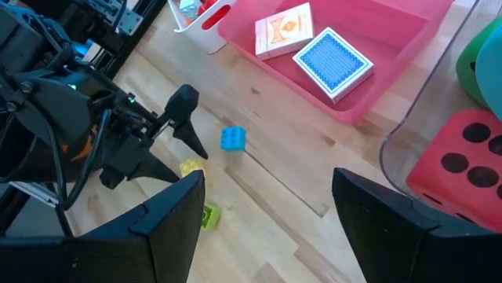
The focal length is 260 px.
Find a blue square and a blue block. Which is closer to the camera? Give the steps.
Blue square: at (330, 61), depth ≈ 34.3 cm
Blue block: at (232, 133), depth ≈ 38.3 cm
Compare the depths: 34.3 < 38.3
Closer to the camera: blue square
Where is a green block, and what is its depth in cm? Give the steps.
Location: (212, 211)
Opposite edges: (209, 229), (212, 206)
Size in the image = √((212 - 209)² + (229 - 206)²) = 23 px
Physical size ≈ 3.2 cm
Depth = focal length × physical size / size in the image = 260 × 3.2 / 23 = 36.2 cm
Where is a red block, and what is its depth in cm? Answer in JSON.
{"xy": [453, 179], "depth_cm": 19.8}
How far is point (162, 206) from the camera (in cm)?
7.3
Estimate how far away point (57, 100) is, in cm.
24.2
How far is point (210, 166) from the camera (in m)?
0.41
